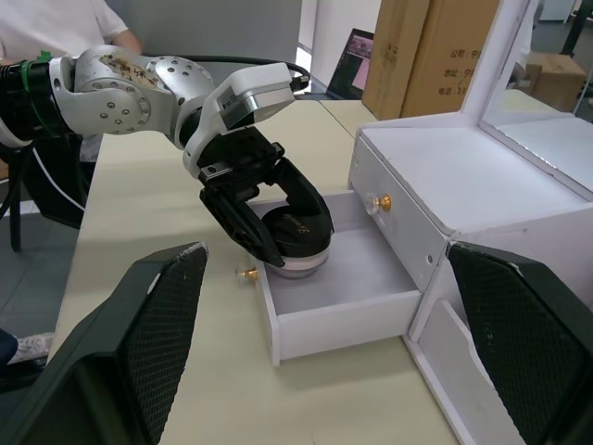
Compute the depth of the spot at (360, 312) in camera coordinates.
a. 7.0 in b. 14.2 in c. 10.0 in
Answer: c.
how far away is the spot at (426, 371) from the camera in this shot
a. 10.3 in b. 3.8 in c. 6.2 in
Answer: a.
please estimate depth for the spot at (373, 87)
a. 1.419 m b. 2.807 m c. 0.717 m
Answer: c.
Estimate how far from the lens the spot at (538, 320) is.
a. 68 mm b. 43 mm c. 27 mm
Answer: a.
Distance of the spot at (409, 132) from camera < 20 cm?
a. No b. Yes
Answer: a.
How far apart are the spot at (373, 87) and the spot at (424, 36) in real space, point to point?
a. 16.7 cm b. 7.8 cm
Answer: a.
